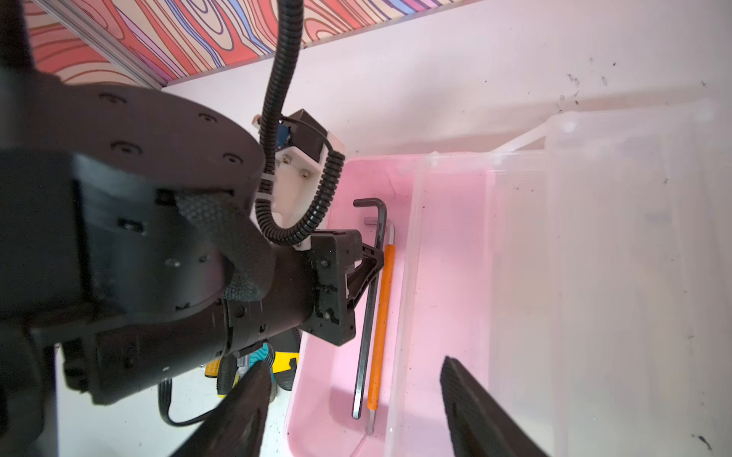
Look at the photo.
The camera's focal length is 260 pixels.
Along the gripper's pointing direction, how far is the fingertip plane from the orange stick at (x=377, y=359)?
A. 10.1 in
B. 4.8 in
B
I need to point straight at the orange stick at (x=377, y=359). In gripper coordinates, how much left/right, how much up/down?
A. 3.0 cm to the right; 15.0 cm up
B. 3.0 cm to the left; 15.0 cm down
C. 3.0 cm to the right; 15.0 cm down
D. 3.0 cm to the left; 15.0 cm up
C
